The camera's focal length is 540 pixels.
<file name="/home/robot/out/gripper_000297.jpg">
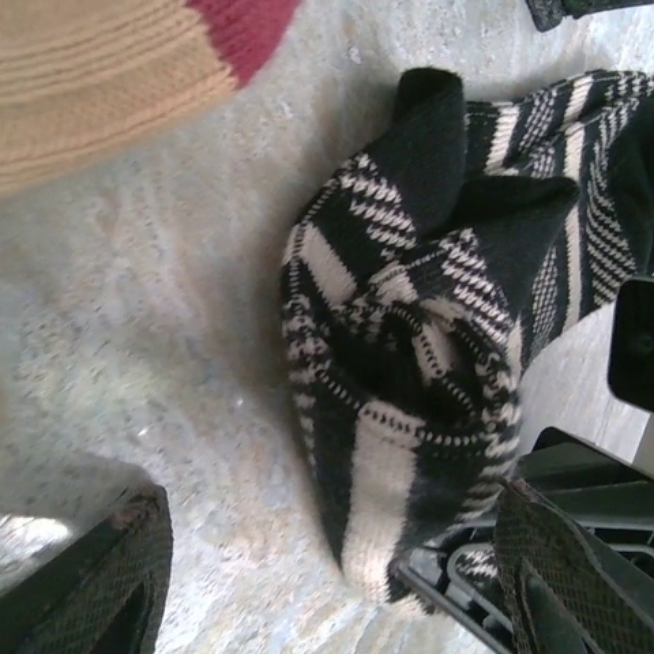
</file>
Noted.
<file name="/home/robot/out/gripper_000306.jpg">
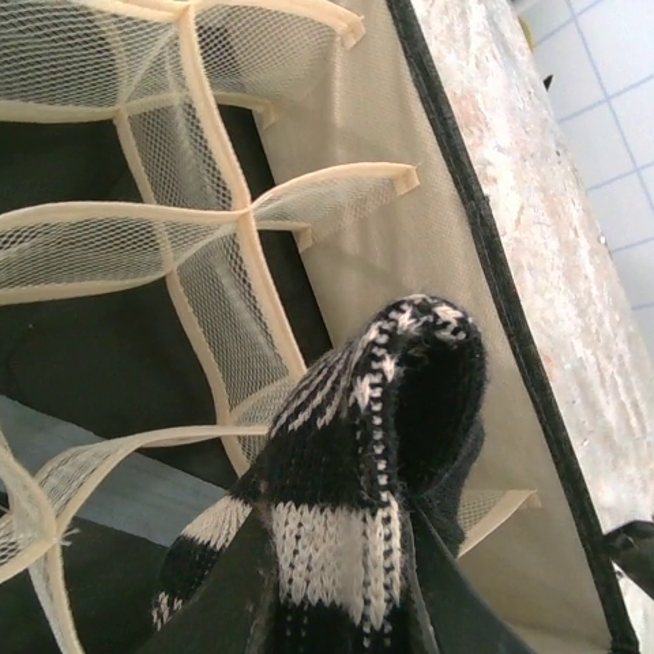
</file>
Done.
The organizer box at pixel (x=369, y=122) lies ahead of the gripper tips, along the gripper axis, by 15.8 centimeters.
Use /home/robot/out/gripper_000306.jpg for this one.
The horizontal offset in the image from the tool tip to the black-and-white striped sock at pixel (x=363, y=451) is 0.3 centimeters to the right.
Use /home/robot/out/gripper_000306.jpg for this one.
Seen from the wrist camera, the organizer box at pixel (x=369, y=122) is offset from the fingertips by 1.5 centimeters to the right.
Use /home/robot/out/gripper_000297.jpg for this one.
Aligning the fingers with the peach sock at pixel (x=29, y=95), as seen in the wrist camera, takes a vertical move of 6.9 centimeters up.
